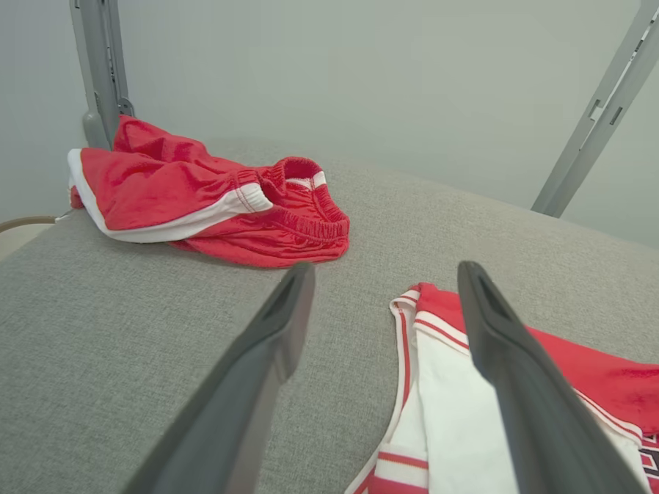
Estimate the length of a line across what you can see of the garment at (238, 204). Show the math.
Actual size ≈ 25.3 cm
Edges: (69, 165), (348, 231)
Apparent size = √((348 − 69)² + (231 − 165)²) = 287 px
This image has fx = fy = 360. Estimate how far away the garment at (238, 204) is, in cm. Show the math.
Distance from the camera = focal length × actual size ÷ apparent size = 360 × 25.3 ÷ 287 = 31.7 cm
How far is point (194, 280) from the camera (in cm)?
26.9
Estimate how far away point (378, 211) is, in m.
0.40
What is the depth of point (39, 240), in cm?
28.8
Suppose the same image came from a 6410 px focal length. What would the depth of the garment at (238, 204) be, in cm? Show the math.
Distance from the camera = focal length × actual size ÷ apparent size = 6410 × 25.3 ÷ 287 = 565.1 cm
